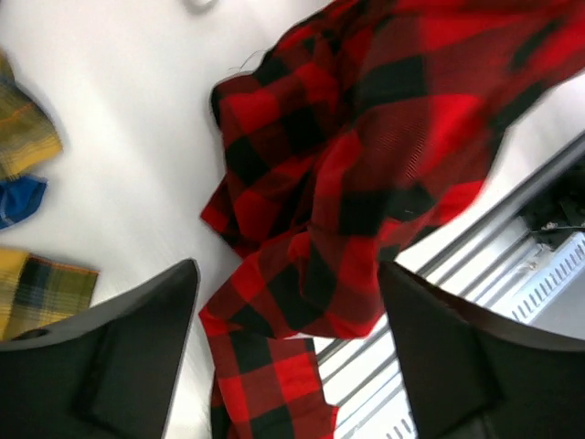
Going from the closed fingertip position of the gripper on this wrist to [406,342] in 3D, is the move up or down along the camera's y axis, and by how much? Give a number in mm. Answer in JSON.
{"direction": "down", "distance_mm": 18}

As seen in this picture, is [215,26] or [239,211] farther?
[215,26]

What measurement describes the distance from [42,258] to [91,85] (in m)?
0.155

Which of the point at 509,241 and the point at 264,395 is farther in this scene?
the point at 509,241

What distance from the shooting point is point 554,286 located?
444 millimetres

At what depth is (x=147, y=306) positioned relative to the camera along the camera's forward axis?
0.306 ft

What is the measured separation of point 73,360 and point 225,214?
274 millimetres

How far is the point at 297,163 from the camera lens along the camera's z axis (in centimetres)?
34.0

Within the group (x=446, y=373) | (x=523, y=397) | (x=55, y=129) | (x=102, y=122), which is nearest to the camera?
(x=523, y=397)

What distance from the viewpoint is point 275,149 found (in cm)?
33.3

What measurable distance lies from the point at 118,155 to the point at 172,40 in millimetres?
123

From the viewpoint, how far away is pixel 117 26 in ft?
1.060

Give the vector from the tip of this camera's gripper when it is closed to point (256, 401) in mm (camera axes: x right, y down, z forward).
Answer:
(-30, 133, 154)

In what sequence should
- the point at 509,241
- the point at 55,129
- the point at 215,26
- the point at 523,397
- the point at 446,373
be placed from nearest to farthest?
the point at 523,397 < the point at 446,373 < the point at 55,129 < the point at 215,26 < the point at 509,241

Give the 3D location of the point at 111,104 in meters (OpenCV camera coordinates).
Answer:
(-0.164, -0.106, 0.316)

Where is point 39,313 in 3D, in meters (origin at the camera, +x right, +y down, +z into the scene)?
(-0.202, 0.072, 0.280)

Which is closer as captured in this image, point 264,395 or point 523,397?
point 523,397

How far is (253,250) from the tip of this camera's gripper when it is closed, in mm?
190

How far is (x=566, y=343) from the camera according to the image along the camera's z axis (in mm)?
62

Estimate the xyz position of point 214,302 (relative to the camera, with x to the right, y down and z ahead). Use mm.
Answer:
(-64, 64, 286)

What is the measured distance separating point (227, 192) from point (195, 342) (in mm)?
140

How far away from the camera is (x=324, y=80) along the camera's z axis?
348mm

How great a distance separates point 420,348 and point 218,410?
0.268 metres

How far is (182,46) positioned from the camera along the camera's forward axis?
33.8cm

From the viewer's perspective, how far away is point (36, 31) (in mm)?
304

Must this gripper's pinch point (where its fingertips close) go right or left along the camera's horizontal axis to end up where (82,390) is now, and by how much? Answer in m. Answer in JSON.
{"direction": "left", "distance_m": 0.037}

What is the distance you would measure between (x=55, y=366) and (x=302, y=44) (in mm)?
366
